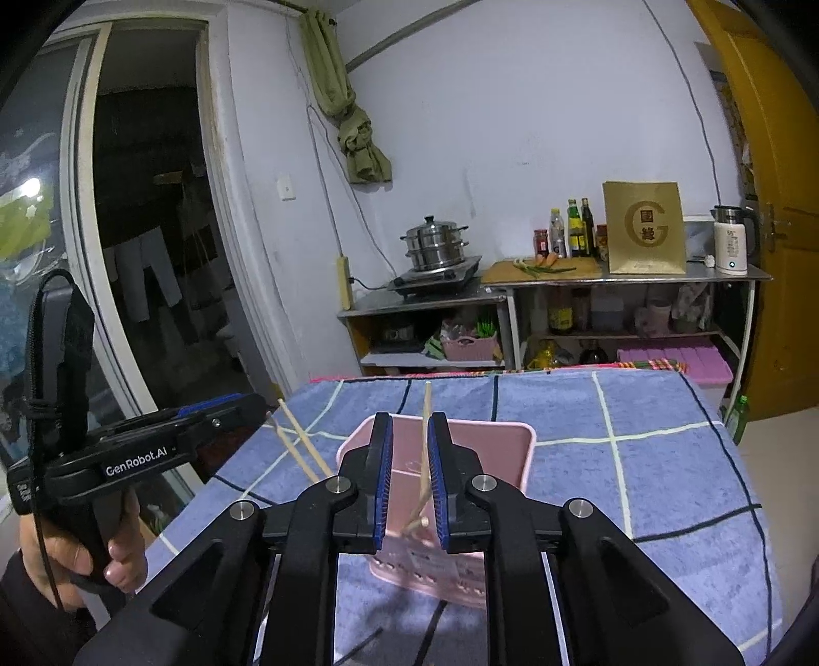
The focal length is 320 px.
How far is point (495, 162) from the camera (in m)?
1.275
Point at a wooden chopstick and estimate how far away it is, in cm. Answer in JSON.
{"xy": [297, 456], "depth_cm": 45.8}
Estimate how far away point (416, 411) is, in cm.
50.6
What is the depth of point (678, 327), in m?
1.014
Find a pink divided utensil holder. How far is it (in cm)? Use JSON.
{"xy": [413, 563], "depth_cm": 20.4}
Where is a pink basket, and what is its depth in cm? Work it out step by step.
Location: (467, 348)
Edges: (444, 351), (495, 346)
Size in pixels = sqrt((495 - 444)^2 + (351 - 346)^2) = 51 px
True size: about 21.0 cm
Distance = focal length * true size / size in pixels = 320 * 21.0 / 51 = 131.8 cm
